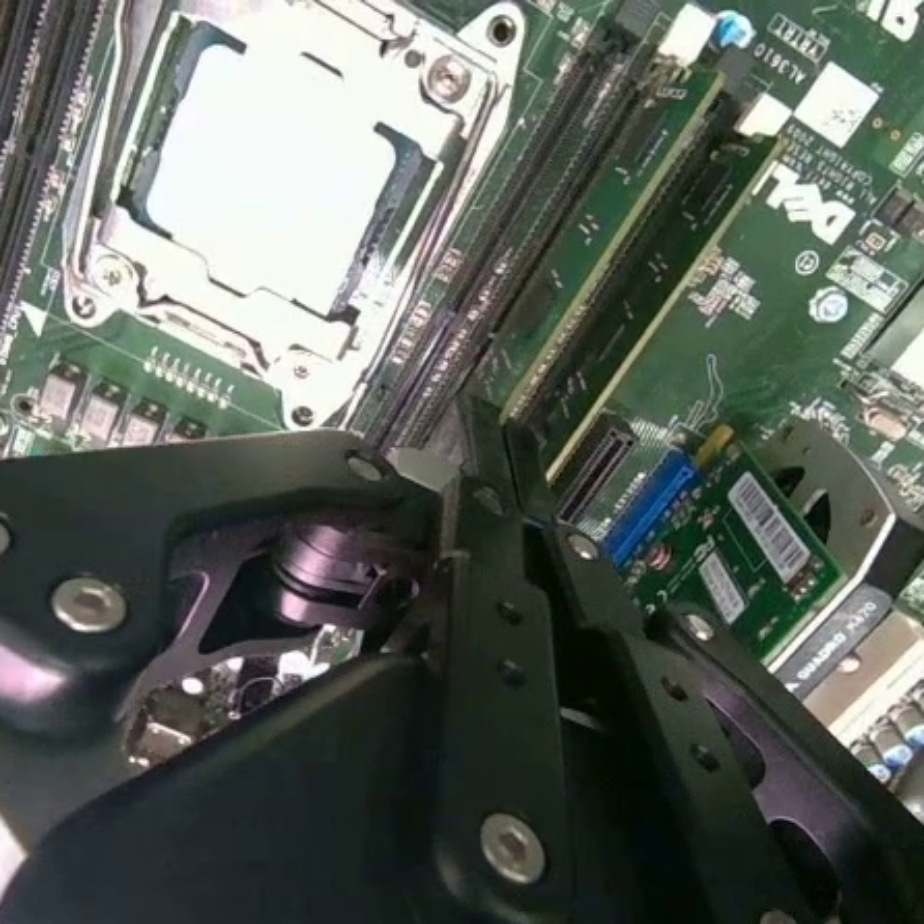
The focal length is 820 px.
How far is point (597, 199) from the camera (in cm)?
17.0
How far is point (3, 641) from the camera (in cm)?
6.7
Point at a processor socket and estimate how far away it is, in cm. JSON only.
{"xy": [309, 143], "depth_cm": 16.6}
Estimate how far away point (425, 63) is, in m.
0.160
